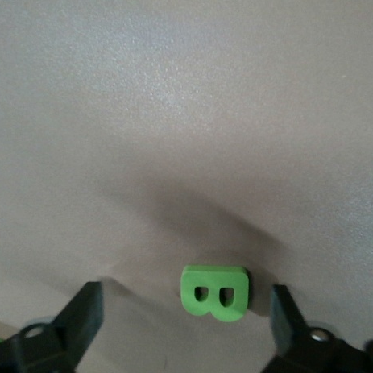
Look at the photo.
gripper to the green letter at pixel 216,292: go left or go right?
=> right
